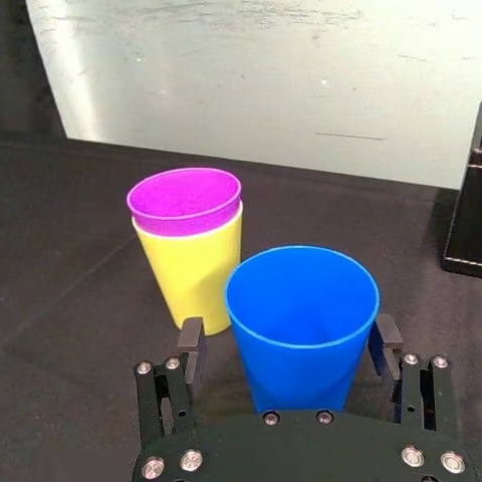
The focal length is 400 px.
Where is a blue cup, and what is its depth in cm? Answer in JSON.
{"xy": [301, 301], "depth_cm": 20.5}
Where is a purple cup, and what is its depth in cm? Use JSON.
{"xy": [188, 201], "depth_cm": 24.9}
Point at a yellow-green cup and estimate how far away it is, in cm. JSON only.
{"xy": [192, 266], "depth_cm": 21.3}
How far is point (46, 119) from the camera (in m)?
0.83
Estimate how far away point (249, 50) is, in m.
0.69
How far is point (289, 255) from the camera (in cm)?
19.1
